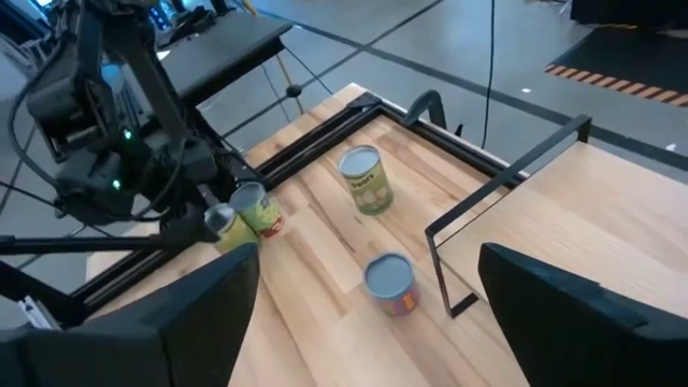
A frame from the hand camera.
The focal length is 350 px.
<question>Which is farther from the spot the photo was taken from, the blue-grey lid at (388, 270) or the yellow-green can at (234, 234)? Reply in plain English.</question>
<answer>From the camera's viewpoint, the farther of the blue-grey lid at (388, 270) and the yellow-green can at (234, 234) is the yellow-green can.</answer>
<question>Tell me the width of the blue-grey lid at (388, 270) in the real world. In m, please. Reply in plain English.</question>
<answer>The width of the blue-grey lid at (388, 270) is 0.062 metres.</answer>
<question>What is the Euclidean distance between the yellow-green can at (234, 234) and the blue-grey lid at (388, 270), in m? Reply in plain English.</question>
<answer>The actual distance between the yellow-green can at (234, 234) and the blue-grey lid at (388, 270) is close to 0.271 metres.</answer>
